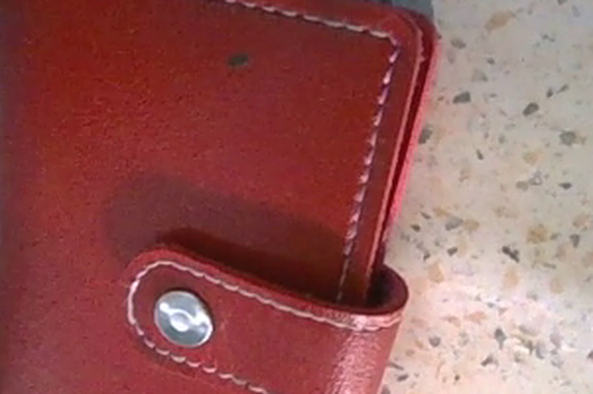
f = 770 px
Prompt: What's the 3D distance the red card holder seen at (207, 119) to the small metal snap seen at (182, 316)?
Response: 32 millimetres

